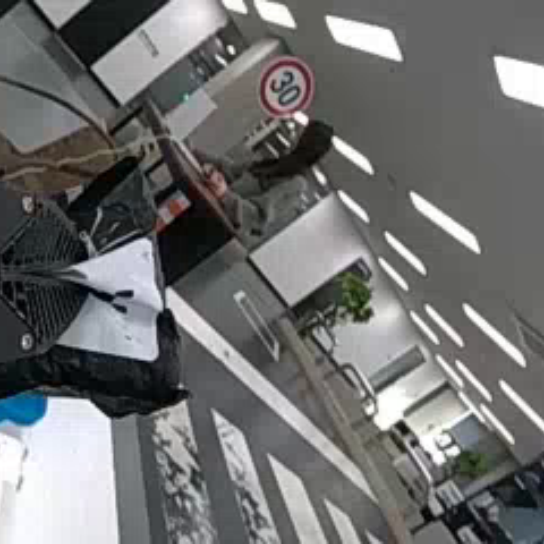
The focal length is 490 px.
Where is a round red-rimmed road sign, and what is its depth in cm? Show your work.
Position in the image: (284, 89)
Edge pixels: (286, 57), (286, 114)
Span in pixels = 114 - 57 = 57 px
Real span ≈ 43.4 cm
Depth = focal length * real span / span in pixels = 490 * 43.4 / 57 = 373.1 cm
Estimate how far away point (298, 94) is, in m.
3.97
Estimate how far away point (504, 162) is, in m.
3.55
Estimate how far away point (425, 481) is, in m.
6.76
